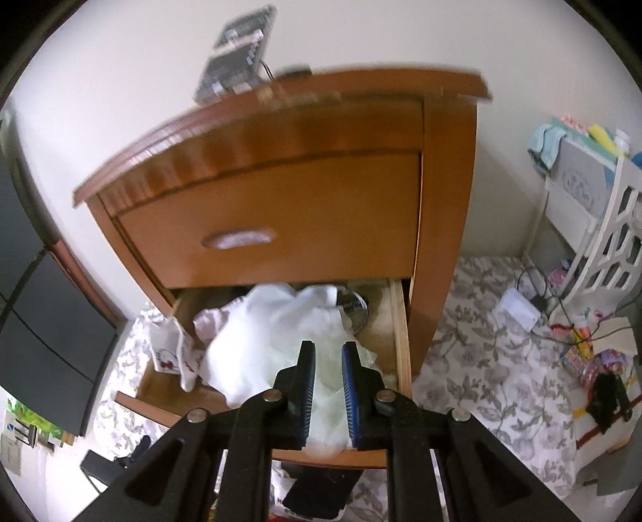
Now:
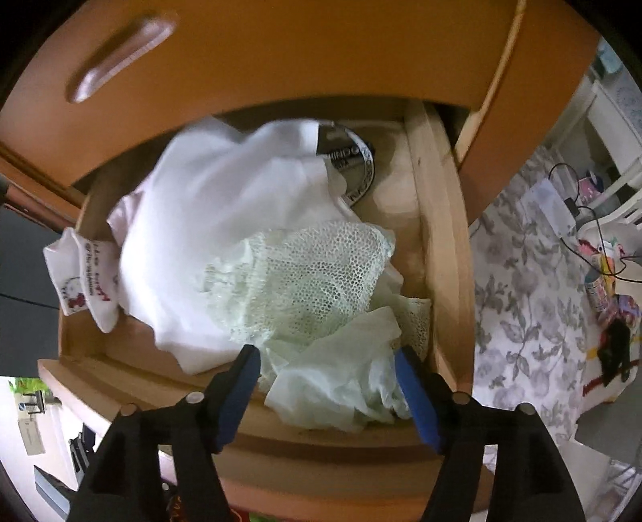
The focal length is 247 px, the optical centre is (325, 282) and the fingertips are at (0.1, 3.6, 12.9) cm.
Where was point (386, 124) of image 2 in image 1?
[377, 282]
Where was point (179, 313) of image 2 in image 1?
[254, 385]
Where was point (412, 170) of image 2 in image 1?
[391, 311]
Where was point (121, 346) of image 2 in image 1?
[190, 405]
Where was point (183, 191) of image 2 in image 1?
[268, 319]
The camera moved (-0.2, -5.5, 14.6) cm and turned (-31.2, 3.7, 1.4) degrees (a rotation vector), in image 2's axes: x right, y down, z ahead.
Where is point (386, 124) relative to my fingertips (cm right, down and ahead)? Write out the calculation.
In image 1: (377, 282)
Lens distortion: too large to triangulate
Estimated depth ≈ 21.2 cm
Right of the camera ≈ 6.3 cm
Down from the camera ≈ -16.4 cm
From the fingertips = (right, down, depth) - fingertips = (6.3, -16.4, 21.2) - (0.1, 3.6, 12.9) = (6.2, -20.0, 8.3) cm
Is that point where the fingertips would close? no
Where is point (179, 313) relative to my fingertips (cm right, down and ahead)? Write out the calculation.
In image 1: (254, 385)
Lens distortion: too large to triangulate
Estimated depth ≈ 15.7 cm
Right of the camera ≈ -10.7 cm
Down from the camera ≈ 2.3 cm
From the fingertips = (right, down, depth) - fingertips = (-10.7, 2.3, 15.7) - (0.1, 3.6, 12.9) = (-10.8, -1.3, 2.8) cm
Is that point where the fingertips would close? no
